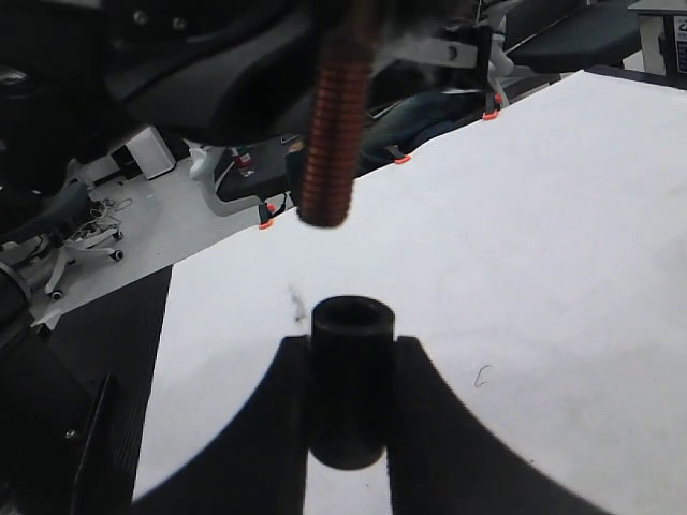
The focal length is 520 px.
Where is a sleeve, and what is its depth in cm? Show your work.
Location: (352, 393)
Edge pixels: (349, 470), (353, 296)
Size in the image = sqrt((353 - 349)^2 + (470 - 296)^2) = 174 px
Actual size: about 3.5 cm
Depth = focal length * actual size / size in the image = 520 * 3.5 / 174 = 10.5 cm
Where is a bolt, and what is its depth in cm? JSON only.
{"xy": [327, 129], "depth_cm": 7.6}
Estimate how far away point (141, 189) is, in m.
4.060
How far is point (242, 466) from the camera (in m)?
0.069
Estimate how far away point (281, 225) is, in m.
0.666
